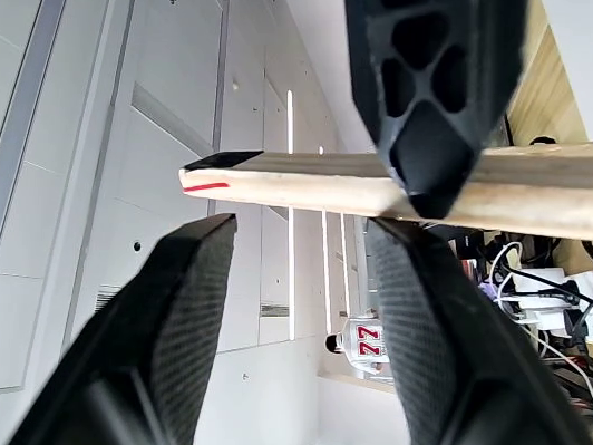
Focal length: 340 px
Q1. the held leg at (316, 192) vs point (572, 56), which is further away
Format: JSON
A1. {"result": "point (572, 56)"}

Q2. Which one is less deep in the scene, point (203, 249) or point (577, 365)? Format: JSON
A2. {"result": "point (203, 249)"}

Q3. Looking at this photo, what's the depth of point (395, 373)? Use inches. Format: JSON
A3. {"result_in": 3.1}

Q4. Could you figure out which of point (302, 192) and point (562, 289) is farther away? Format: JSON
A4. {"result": "point (562, 289)"}

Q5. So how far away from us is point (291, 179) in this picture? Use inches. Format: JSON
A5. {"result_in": 3.9}

